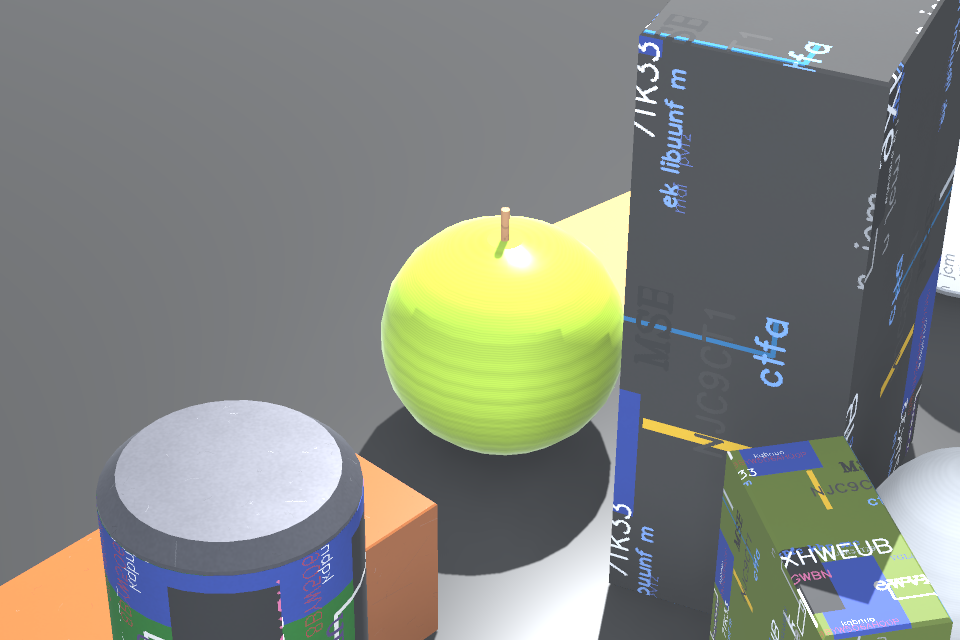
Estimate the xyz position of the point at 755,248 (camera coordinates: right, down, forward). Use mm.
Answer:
(67, -17, 512)

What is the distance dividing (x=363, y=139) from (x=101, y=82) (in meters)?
0.114

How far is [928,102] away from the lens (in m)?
0.525

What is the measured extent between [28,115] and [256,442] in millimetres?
417

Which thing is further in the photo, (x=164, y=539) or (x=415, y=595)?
(x=415, y=595)

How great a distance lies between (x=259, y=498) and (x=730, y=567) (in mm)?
144

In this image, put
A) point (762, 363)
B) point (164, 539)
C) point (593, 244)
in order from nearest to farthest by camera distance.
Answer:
point (164, 539)
point (762, 363)
point (593, 244)

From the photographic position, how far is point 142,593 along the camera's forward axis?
0.410 m

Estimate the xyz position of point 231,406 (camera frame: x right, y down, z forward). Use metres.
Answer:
(-0.051, 0.018, 0.437)

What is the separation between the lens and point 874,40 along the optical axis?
49.2 centimetres

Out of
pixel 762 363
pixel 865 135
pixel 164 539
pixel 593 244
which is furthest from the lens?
pixel 593 244

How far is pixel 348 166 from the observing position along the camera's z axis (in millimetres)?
780

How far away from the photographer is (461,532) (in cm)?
61.0

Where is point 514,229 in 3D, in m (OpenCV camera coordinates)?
(0.010, -0.026, 0.619)

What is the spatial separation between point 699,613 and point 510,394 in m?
0.081

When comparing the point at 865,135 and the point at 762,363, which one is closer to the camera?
the point at 865,135

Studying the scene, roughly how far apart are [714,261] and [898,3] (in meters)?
0.076

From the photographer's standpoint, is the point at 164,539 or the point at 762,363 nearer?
the point at 164,539

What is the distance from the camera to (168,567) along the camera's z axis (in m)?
0.402

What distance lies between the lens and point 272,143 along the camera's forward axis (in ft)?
2.604

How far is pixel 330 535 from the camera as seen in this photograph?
409 millimetres

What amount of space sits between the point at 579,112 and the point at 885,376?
27.4 cm

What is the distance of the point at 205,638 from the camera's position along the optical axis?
41.0 cm
